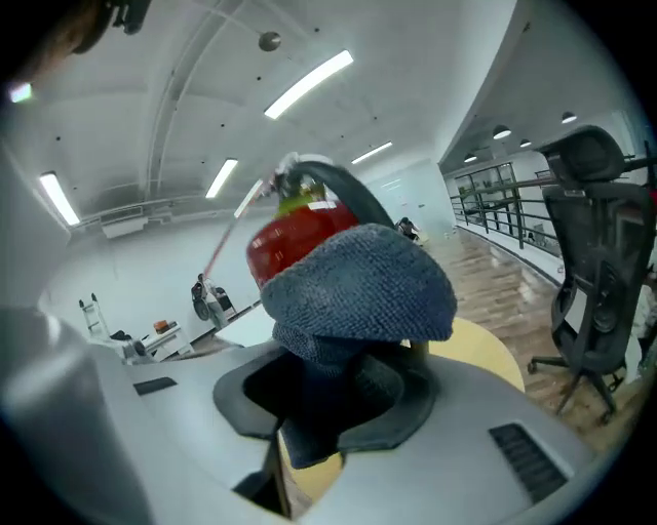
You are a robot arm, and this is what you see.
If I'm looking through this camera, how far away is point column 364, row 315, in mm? 62 millimeters
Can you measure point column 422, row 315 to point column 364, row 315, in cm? 2.5 centimeters
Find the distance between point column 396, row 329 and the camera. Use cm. 6.0 centimeters
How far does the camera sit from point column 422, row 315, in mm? 59 millimeters
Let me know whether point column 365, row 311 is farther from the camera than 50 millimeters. Yes
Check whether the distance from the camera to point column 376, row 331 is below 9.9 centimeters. Yes
